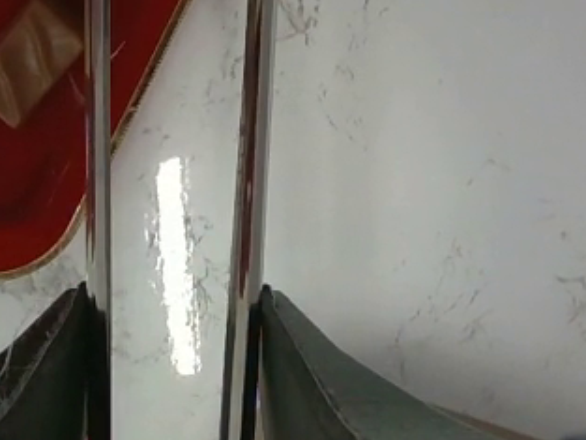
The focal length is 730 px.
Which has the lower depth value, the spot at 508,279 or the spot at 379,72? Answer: Pretty sure it's the spot at 379,72.
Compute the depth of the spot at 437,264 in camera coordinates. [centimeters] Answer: Close to 26.3 centimetres.
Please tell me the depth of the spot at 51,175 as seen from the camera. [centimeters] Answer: It's roughly 21.6 centimetres from the lens.
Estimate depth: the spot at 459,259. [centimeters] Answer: Maybe 26.4 centimetres.
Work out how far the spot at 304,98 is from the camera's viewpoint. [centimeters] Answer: Its depth is about 23.0 centimetres.
